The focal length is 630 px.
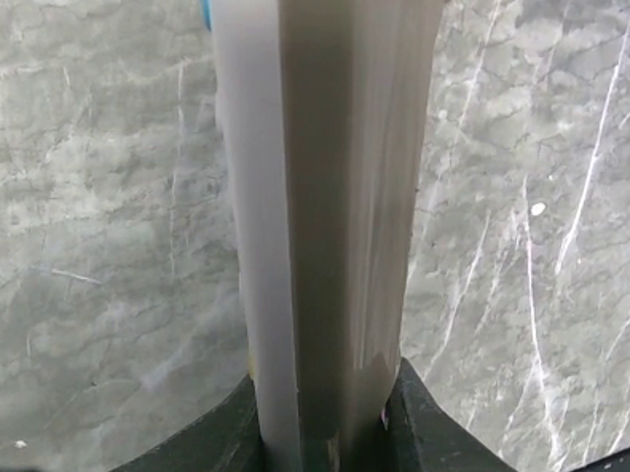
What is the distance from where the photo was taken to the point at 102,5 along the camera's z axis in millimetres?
187

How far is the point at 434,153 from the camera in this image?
0.795ft

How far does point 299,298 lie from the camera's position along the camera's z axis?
0.071 meters

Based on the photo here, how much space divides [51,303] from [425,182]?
0.137 meters

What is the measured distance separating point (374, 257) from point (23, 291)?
0.140m

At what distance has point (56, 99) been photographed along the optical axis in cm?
18.3

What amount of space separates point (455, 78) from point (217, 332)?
0.132 m

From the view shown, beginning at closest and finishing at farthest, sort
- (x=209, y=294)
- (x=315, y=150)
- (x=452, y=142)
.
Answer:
(x=315, y=150), (x=209, y=294), (x=452, y=142)

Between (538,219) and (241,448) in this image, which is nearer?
(241,448)

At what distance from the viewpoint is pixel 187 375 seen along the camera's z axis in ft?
0.672

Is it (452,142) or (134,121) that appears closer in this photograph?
(134,121)

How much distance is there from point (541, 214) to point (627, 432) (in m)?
0.140

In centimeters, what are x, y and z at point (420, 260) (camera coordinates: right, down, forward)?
(4.1, 1.0, 24.3)

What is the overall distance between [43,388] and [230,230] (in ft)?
0.240

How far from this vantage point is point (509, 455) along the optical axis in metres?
0.274

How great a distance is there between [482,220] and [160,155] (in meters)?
0.131

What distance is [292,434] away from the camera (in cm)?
8.7

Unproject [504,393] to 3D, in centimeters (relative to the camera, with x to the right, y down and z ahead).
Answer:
(8.5, 7.0, 27.0)

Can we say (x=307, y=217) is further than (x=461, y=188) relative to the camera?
No

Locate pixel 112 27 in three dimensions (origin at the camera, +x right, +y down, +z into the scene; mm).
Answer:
(-57, -59, 188)

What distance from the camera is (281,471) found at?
9.3cm

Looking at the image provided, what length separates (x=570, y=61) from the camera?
270mm

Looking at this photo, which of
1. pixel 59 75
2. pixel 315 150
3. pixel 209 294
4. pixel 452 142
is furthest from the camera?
pixel 452 142
